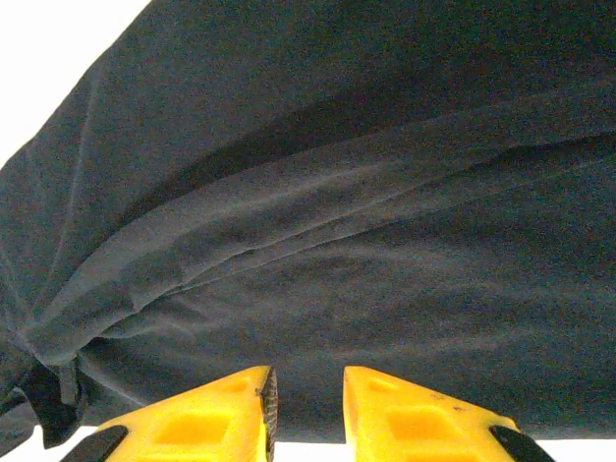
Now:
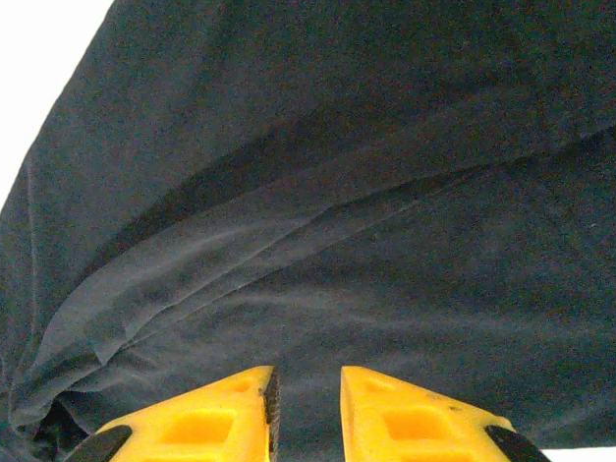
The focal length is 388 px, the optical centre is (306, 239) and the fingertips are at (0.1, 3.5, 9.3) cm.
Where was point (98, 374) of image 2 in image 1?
[129, 321]
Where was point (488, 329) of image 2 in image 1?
out of view
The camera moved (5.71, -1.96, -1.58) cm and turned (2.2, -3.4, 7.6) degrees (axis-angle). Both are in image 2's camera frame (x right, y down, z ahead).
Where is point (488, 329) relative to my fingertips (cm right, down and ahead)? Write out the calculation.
Same point in image 1: out of view, so can't triangulate
Depth by eye ≈ 13.3 cm
Right of the camera = (x - centre x) · depth / focal length = (488 - 306) · 13.3 / 388 = 6.2 cm
Down from the camera = (y - centre y) · depth / focal length = (329 - 239) · 13.3 / 388 = 3.1 cm
Offset = (right, down, depth) - fingertips = (6.2, 3.1, 13.3) - (0.1, 3.5, 9.3) = (6.1, -0.4, 4.0) cm
Between the fingers? no
